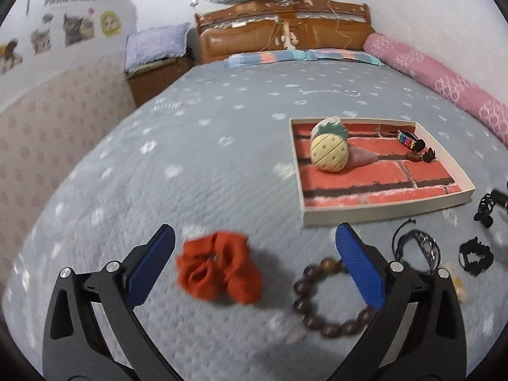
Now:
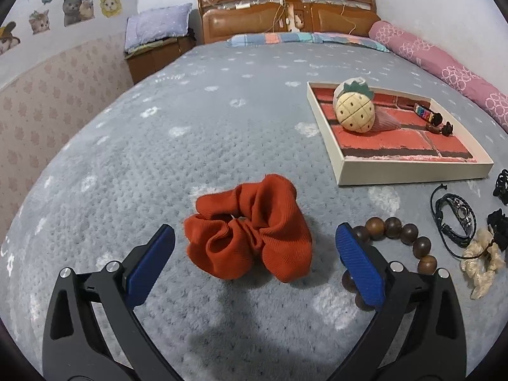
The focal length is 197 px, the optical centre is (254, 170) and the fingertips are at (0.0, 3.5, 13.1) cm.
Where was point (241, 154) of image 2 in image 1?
[224, 198]
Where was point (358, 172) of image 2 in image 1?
[319, 218]
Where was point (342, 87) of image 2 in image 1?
[317, 128]
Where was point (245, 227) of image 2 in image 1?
[217, 266]
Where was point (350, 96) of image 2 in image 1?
[323, 139]
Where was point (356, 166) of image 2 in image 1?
[316, 214]
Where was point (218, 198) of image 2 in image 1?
[198, 244]
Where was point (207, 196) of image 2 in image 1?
[191, 242]
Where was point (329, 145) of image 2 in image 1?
[299, 189]
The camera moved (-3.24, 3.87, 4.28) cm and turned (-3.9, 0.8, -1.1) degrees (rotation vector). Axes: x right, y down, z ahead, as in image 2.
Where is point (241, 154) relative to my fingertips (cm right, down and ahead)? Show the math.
In image 1: (224, 198)
Lens distortion: small
Corrected for the turn = (224, 198) rotated by (3.9, -0.8, 1.1) degrees = (221, 184)
Parallax in y = 184 - 154 = 30 px
Pixels from centre = 184 - 170 = 14 px
Depth = (focal length · move down - pixels from centre · move ahead) / parallax = (197 · 3.87 - 14 · 4.28) / 30 = (762.39 - 59.92) / 30 = 702.47 / 30 = 23.4 cm
Right of the camera = (x - centre x) · depth / focal length = (241 - 254) · 23.4 / 197 = -1.5 cm
Down from the camera = (y - centre y) · depth / focal length = (154 - 170) · 23.4 / 197 = -1.9 cm
Offset = (right, down, depth) - fingertips = (-1.5, -1.9, 23.4) - (0.0, 3.5, 13.1) = (-1.5, -5.4, 10.3) cm
Between the fingers? no
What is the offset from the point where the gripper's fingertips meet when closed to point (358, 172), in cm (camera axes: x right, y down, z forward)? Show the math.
In image 1: (319, 218)
Lens distortion: too large to triangulate
Estimated depth ≈ 17.5 cm
Right of the camera ≈ 10.3 cm
Down from the camera ≈ 0.1 cm
Offset = (right, down, depth) - fingertips = (10.3, 0.1, 17.5) - (0.0, 3.5, 13.1) = (10.3, -3.4, 4.4) cm
Between the fingers? no
